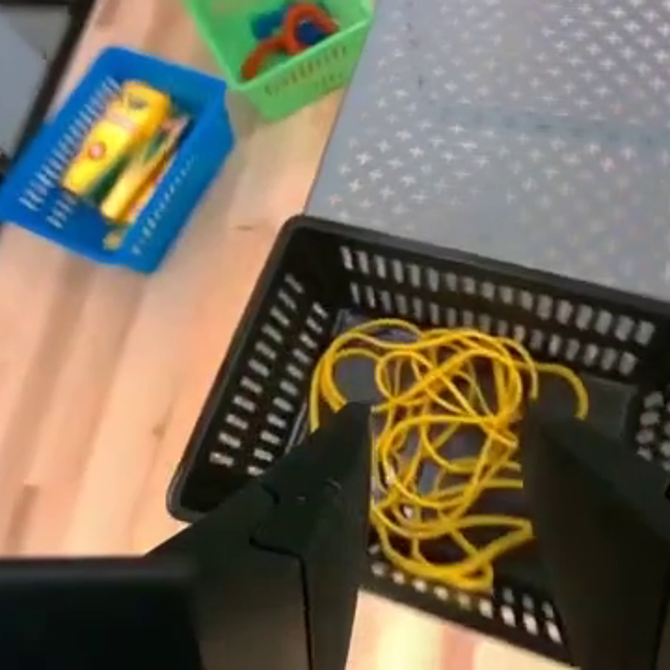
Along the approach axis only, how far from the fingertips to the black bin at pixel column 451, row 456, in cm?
10.8 cm
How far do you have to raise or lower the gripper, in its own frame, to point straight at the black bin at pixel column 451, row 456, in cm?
down by 7.2 cm
